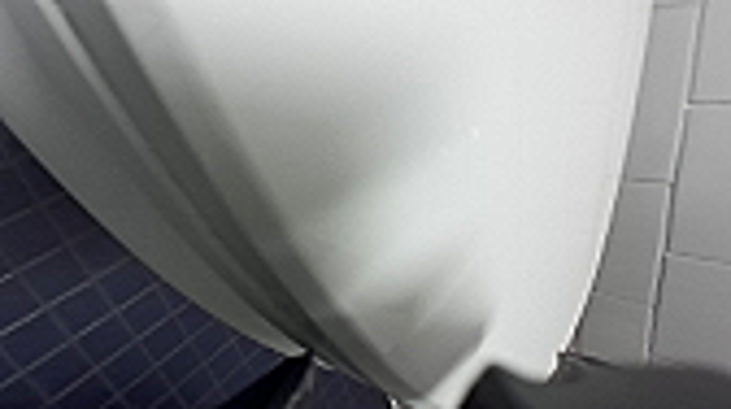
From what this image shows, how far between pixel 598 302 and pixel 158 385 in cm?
59.4

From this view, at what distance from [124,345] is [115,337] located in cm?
1.8

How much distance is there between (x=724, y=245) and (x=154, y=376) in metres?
0.678

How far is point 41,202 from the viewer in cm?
41.7

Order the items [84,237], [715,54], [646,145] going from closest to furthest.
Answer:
[715,54]
[646,145]
[84,237]

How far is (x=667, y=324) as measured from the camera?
0.444 metres

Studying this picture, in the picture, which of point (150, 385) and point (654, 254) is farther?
point (150, 385)

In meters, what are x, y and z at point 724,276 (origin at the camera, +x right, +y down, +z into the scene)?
(0.361, 0.060, 0.383)

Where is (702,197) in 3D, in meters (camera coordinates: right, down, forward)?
(0.321, -0.016, 0.363)

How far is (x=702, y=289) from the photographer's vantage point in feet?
1.318

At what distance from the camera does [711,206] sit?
363 millimetres

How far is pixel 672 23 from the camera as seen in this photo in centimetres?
32.0

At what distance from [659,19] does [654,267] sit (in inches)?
9.92

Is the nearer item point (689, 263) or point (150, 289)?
point (689, 263)

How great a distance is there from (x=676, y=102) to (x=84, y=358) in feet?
2.231

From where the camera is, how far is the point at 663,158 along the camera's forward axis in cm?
36.9

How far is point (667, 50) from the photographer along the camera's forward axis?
330mm

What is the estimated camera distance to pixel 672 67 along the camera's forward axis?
333mm

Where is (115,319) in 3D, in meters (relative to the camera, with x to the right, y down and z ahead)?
(-0.306, 0.131, 0.485)

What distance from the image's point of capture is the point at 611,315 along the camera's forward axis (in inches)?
19.13

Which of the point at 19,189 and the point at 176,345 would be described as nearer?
the point at 19,189

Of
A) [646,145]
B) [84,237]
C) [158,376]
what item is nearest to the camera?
[646,145]

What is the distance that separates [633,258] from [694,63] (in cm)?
21.0
